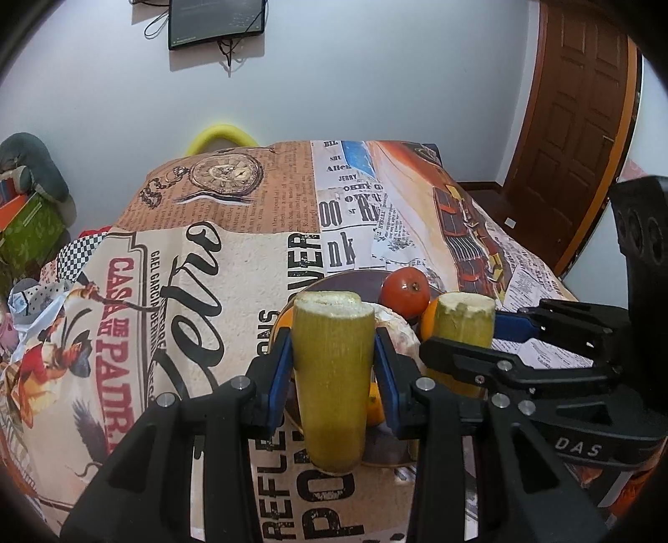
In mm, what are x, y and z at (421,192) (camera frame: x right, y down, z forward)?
(142, -125, 393)

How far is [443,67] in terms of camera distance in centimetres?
102.3

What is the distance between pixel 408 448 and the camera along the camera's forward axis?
0.143 metres

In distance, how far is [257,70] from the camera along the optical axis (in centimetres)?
82.3

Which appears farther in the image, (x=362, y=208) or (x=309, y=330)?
(x=362, y=208)

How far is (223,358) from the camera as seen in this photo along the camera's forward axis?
20.2cm

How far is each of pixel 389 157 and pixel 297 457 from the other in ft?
1.616

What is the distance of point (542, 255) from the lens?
131.1cm

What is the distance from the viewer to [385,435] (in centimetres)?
15.7

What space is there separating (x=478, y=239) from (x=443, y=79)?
52.50 inches

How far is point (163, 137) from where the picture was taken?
0.850m

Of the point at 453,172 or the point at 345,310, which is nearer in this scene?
the point at 345,310

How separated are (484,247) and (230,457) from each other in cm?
38.6

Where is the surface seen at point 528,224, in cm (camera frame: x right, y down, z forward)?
(150.6, -34.8, 155.7)

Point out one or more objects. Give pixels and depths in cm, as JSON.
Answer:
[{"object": "pale fruit", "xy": [397, 329], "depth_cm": 20.8}]

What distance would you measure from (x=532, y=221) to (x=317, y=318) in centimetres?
221.6

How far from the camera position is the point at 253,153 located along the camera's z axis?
17.34 inches

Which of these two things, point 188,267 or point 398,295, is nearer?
point 398,295
